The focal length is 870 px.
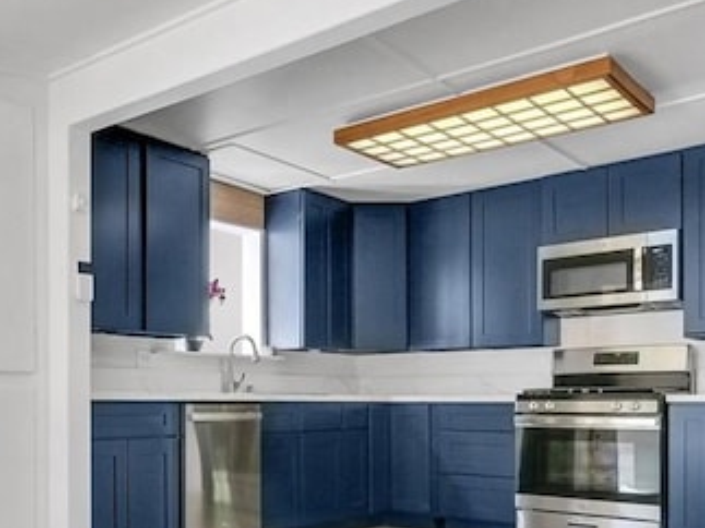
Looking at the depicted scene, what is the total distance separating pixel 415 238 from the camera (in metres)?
6.03

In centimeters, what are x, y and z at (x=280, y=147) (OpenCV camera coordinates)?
(-38, -62, 473)

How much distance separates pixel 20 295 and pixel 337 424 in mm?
2403

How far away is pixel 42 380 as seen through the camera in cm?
354

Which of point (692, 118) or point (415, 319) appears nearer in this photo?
point (692, 118)

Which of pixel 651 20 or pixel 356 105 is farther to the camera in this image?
pixel 356 105

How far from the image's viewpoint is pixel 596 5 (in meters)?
3.02

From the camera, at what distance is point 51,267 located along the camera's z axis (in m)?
3.65

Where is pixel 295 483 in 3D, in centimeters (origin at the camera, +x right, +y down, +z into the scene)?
(-33, 127, 499)

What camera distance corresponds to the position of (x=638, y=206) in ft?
16.2

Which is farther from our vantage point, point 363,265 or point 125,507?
point 363,265

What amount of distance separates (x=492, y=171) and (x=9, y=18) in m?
2.96

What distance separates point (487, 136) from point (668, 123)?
91 cm

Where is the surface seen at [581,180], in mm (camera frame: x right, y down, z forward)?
(1367, -495, 5204)

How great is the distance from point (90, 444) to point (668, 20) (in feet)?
9.36

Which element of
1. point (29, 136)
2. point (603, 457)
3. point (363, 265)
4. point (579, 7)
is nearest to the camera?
point (579, 7)

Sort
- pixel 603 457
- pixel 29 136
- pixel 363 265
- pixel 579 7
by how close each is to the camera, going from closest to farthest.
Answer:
pixel 579 7 < pixel 29 136 < pixel 603 457 < pixel 363 265

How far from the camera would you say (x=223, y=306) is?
569 centimetres

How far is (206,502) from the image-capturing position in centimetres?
439

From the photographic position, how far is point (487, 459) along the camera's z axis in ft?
17.1

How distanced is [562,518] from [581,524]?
0.12 m

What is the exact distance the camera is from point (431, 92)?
3883 mm

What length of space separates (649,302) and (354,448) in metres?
2.01
